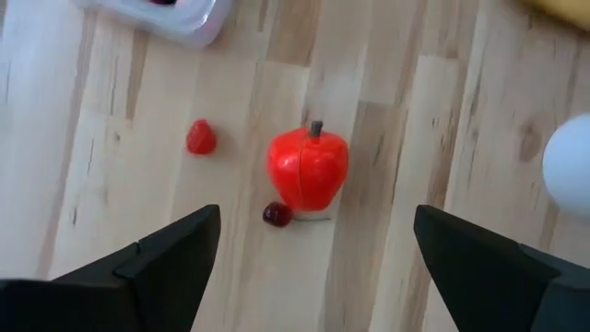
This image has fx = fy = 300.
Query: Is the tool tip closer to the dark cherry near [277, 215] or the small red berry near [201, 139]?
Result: dark cherry
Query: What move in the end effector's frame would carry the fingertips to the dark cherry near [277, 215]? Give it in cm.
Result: left by 2.5; down by 5.7; forward by 10.8
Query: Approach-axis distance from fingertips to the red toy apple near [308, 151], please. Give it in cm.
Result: 9.2
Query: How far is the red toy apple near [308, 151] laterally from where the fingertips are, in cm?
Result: left by 0.3
